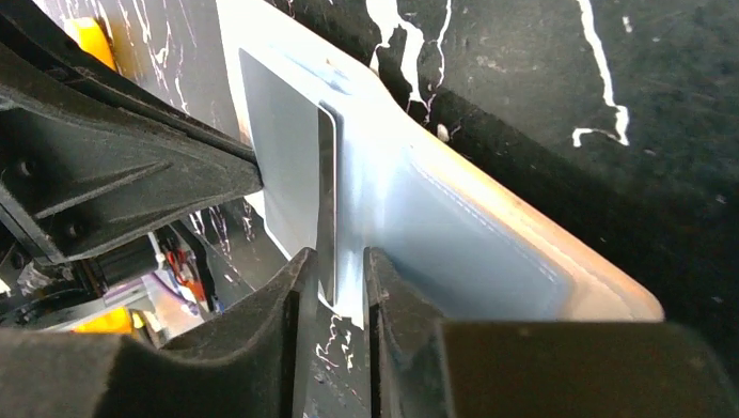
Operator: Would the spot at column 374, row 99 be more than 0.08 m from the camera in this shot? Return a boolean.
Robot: True
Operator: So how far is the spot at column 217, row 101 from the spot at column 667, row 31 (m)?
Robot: Around 0.191 m, point to point.
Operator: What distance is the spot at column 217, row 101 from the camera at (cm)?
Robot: About 21.9 cm from the camera.
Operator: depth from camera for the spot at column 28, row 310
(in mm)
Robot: The depth is 335 mm.
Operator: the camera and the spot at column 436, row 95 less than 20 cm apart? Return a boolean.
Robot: True
